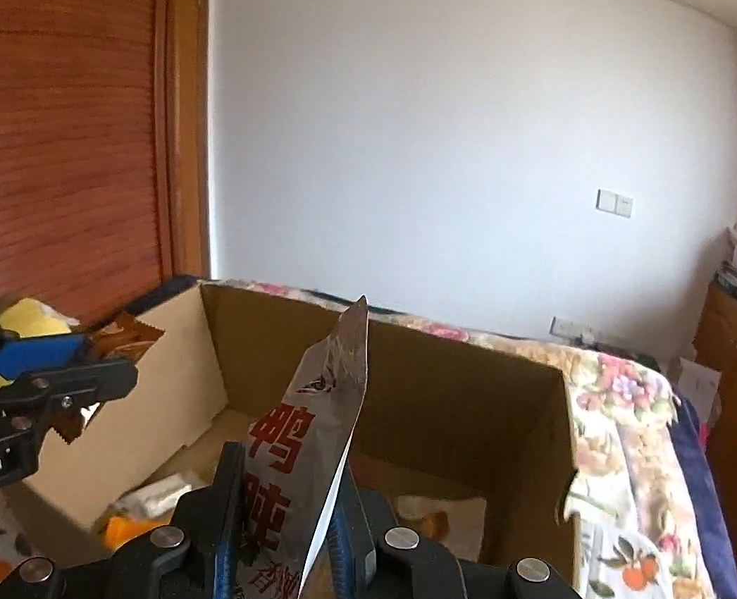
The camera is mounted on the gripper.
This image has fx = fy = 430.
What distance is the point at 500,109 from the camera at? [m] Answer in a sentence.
The point at 500,109 is at a depth of 1.661m.
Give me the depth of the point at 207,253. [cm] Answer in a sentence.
The point at 207,253 has a depth from the camera of 219.5cm.
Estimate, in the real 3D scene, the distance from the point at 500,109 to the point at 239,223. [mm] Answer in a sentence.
A straight line from the point at 500,109 to the point at 239,223 would be 1410mm long.
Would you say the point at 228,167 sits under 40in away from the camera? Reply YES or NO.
NO
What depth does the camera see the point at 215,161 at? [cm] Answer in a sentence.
Relative to the camera, the point at 215,161 sits at a depth of 210.0cm.
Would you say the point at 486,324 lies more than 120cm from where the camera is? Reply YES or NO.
YES
